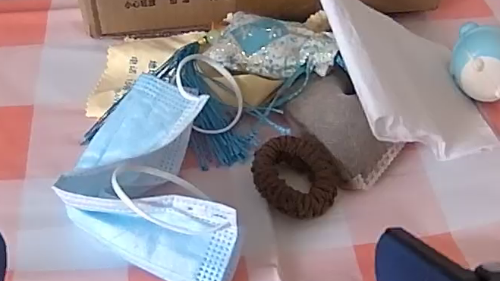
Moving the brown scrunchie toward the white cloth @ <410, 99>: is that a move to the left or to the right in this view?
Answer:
Right
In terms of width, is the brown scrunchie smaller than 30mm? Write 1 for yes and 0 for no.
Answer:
0
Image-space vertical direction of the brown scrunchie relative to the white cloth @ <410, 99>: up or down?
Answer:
Down
